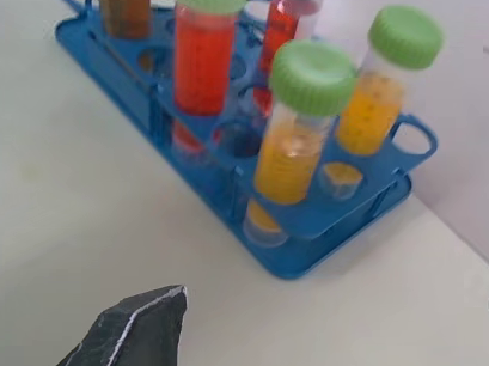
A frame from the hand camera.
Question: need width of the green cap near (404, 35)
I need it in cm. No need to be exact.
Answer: 3 centimetres

